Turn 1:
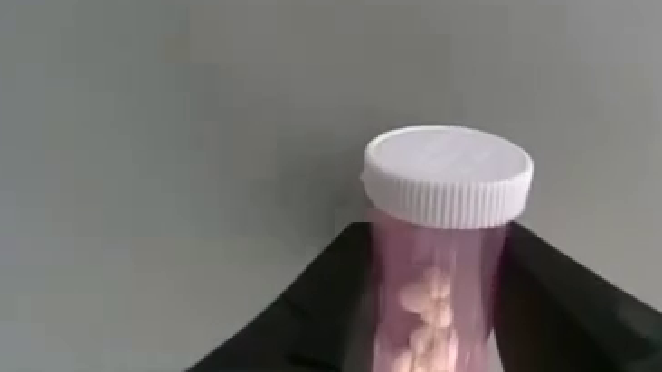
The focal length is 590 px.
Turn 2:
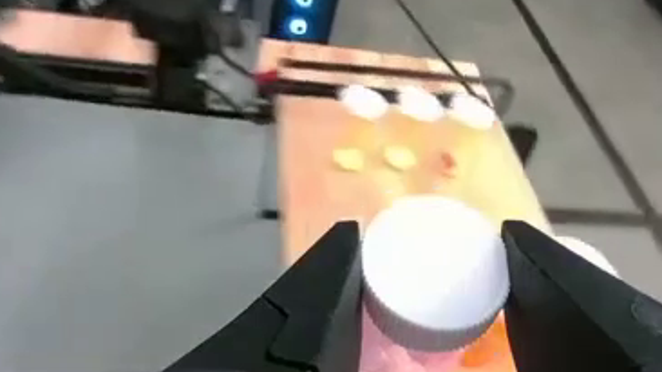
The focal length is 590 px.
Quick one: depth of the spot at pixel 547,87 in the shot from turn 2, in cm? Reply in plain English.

Looks like 230.7 centimeters.

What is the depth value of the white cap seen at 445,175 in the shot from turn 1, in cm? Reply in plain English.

Roughly 8.8 centimeters from the viewpoint.

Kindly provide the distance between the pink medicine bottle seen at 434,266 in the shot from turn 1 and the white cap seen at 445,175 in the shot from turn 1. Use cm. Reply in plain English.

Estimated: 1.4 centimeters.

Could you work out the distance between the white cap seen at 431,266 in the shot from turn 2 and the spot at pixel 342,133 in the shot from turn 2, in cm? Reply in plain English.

They're about 37.3 centimeters apart.

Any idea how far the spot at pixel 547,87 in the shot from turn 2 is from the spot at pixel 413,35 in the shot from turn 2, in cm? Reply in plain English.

That's roughly 59.7 centimeters.

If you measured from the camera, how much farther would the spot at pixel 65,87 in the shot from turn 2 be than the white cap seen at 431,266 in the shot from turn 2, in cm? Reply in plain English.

54.3 centimeters behind.

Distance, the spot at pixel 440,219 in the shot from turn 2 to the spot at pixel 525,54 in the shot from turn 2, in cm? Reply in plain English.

256.9 centimeters

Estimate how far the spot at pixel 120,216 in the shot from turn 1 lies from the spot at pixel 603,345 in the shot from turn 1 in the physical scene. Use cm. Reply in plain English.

roughly 8.6 centimeters

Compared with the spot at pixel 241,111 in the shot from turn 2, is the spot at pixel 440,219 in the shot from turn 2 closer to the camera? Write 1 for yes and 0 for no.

1

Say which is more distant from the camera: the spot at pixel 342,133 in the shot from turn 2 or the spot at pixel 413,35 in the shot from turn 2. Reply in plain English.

The spot at pixel 413,35 in the shot from turn 2 is the farther one.

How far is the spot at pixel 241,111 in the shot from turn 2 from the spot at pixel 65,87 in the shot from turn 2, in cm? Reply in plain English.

The distance is about 18.2 centimeters.

